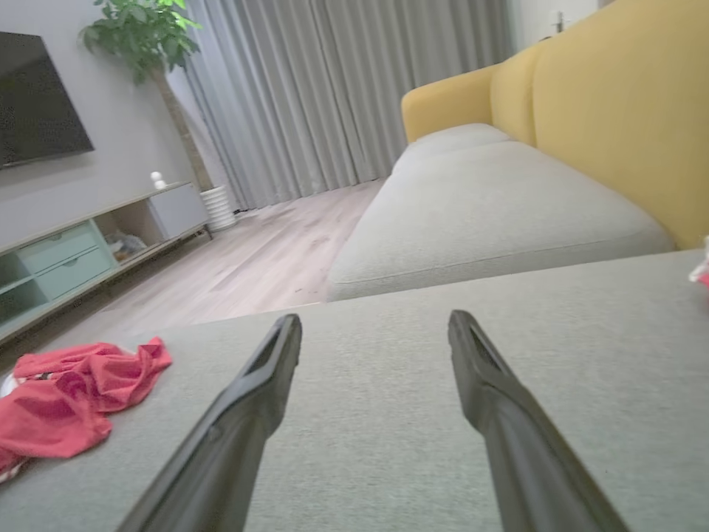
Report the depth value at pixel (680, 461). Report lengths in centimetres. 16.1
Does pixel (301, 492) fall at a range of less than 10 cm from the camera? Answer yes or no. no
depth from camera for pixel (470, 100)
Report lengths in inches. 98.4
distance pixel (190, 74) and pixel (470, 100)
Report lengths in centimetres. 272.1
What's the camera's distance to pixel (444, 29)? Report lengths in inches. 123.7
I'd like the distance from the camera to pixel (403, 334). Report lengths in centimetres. 33.2
